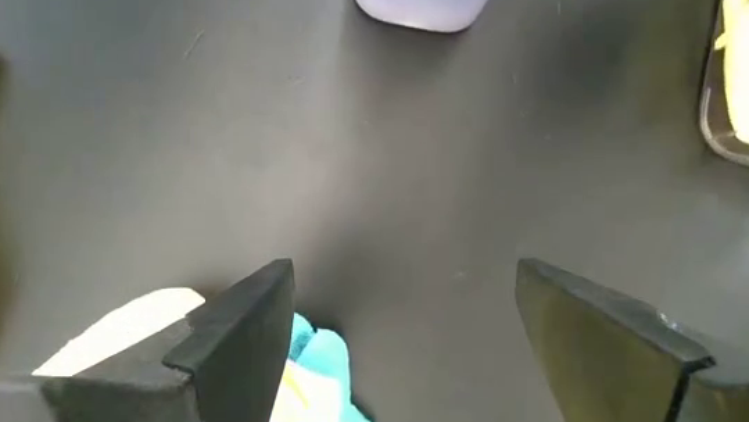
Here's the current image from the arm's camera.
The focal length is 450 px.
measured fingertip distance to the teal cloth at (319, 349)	0.15 metres
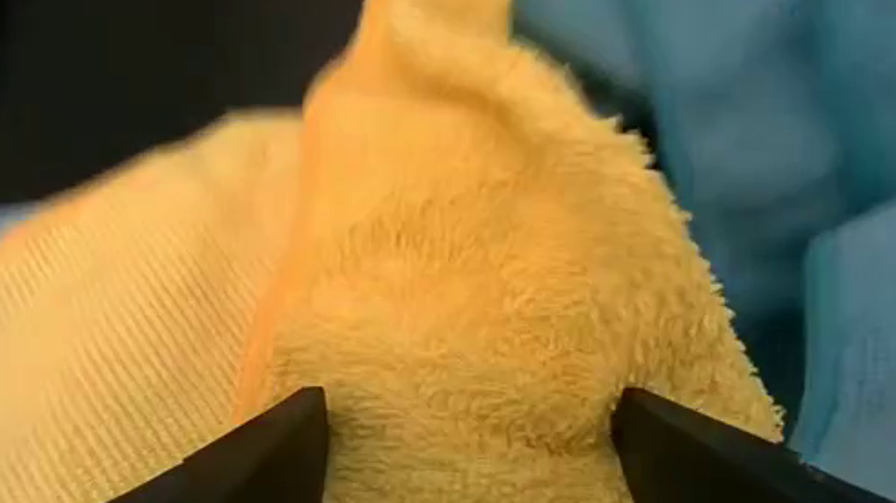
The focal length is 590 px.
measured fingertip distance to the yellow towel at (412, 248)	0.04 metres
